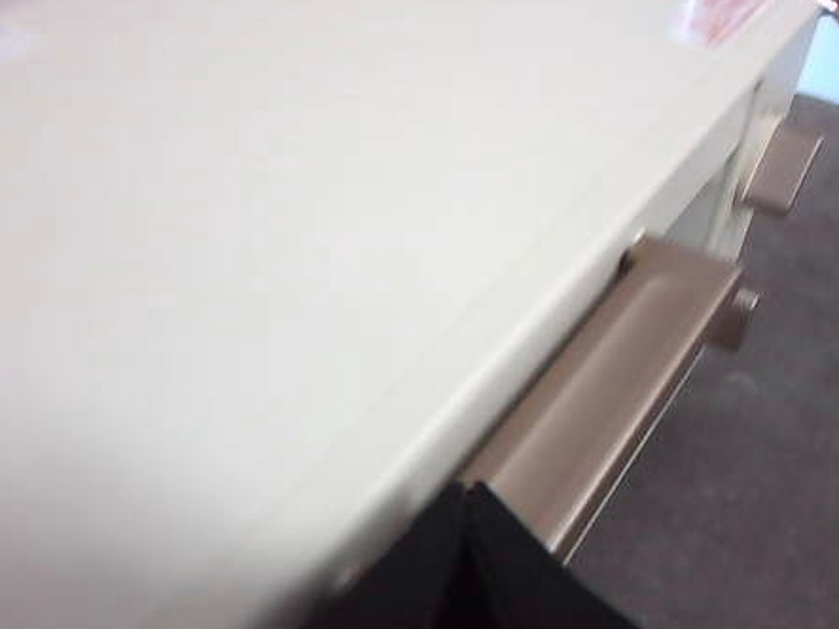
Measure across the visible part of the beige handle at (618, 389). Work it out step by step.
True size ≈ 2.5 cm
Endpoints: (563, 348), (654, 416)
Apparent size = √((654 − 563)² + (416 − 348)²) = 114 px
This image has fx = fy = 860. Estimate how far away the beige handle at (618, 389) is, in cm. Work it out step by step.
Depth = focal length × true size ÷ apparent size = 860 × 2.5 ÷ 114 = 18.9 cm
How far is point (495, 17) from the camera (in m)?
0.272
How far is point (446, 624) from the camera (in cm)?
10.1
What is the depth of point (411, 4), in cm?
27.5
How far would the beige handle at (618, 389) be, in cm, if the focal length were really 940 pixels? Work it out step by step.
Depth = focal length × true size ÷ apparent size = 940 × 2.5 ÷ 114 = 20.6 cm
